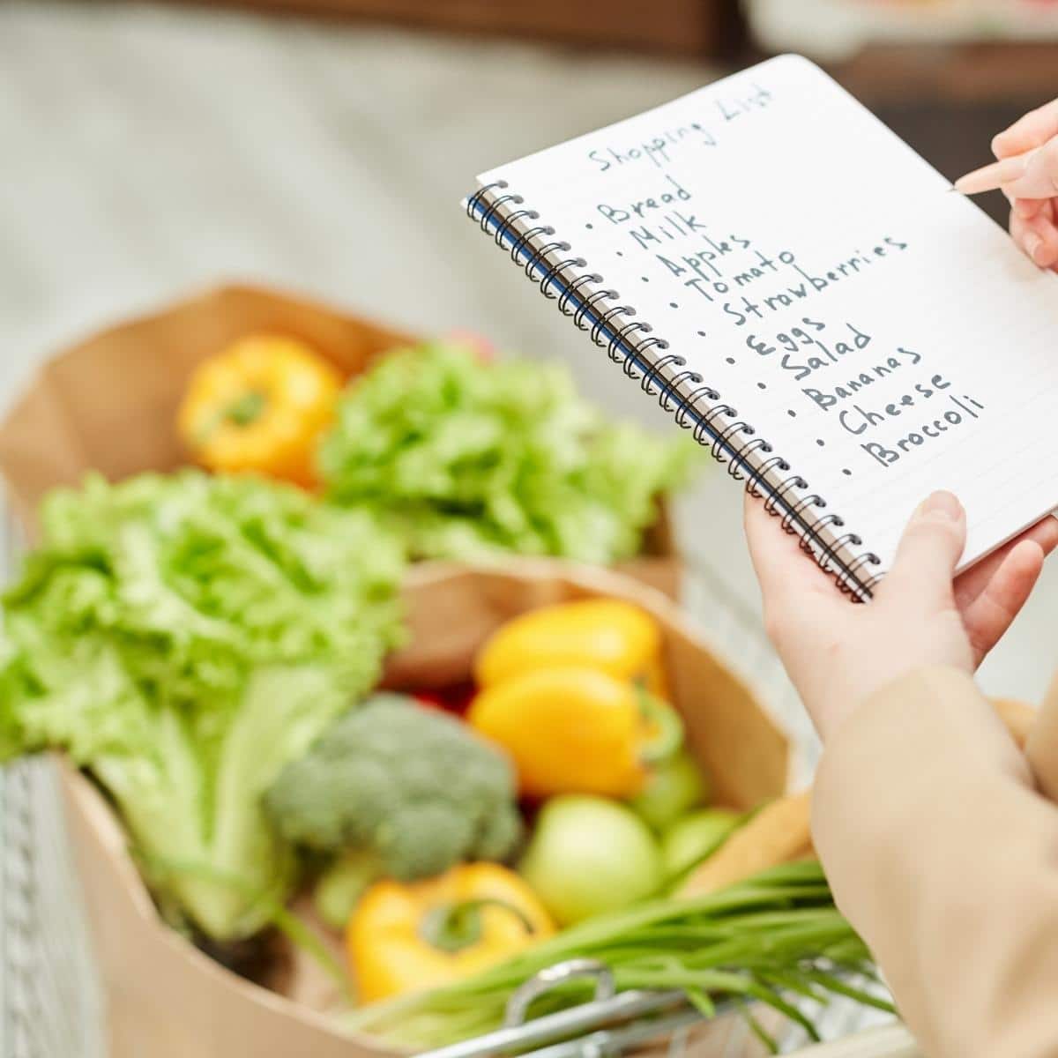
The yellow bell pepper near (577, 731) — real length? (Unit: millimeters) Roughly is fine. Spell it out.
one hundred fifteen millimetres
how long is the thing, the spiral binding
(Unit: millimeters) Roughly is fine. Spell it out.
two hundred five millimetres
So how far is the green lettuce near (494, 460) from the broccoli head near (400, 792)? (Unit: millimeters) Roughly is fine. Spell it out.
two hundred seventy millimetres
Estimate the yellow bell pepper near (577, 731)'s real width, not how big it looks in the image. (Unit: millimeters) Roughly is fine. Spell it out.
sixty-eight millimetres
Determine whether the broccoli head is narrower than 300 millimetres.
yes
